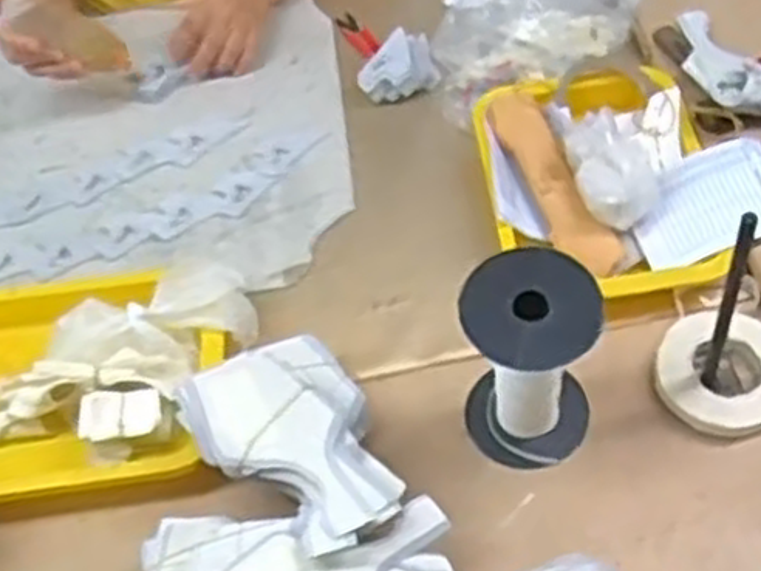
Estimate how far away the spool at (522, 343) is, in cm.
79.5
